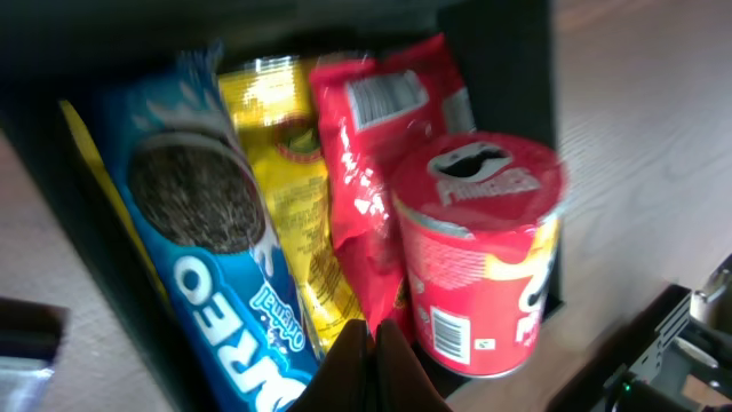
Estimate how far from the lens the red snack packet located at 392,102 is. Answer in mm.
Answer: The depth is 164 millimetres.
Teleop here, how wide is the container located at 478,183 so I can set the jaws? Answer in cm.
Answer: About 5.9 centimetres, judging by the image.
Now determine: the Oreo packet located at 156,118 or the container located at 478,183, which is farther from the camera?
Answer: The container is the farther one.
